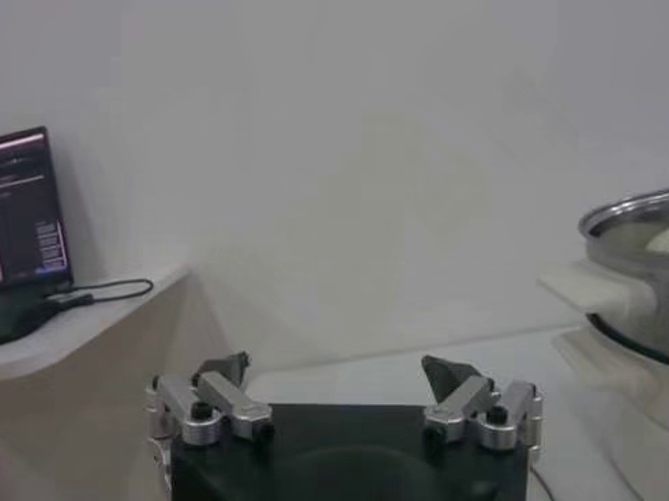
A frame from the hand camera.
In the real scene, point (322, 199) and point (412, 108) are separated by 18.4 centimetres, point to point.
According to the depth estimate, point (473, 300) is 68.0 centimetres from the camera.
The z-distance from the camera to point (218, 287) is 72.2 centimetres.
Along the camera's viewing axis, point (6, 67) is 69.3 centimetres out.
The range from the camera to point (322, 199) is 67.9 centimetres.
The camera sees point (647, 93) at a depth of 60.6 centimetres.
